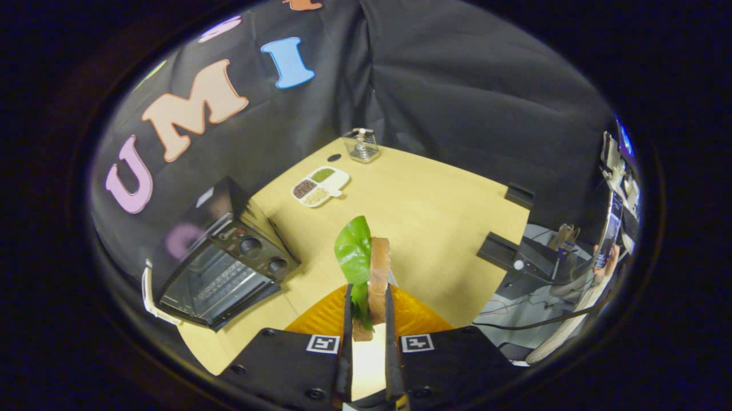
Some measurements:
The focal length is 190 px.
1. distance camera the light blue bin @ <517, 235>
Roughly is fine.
No light blue bin in view, so I can't say.
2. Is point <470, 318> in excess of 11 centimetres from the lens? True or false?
True.
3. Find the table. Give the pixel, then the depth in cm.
<434, 211>, 38 centimetres
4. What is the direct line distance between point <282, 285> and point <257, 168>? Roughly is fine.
The distance is about 52 centimetres.
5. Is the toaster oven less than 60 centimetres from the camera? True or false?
True.
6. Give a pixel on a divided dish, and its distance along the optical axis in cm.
<319, 186>, 51 centimetres
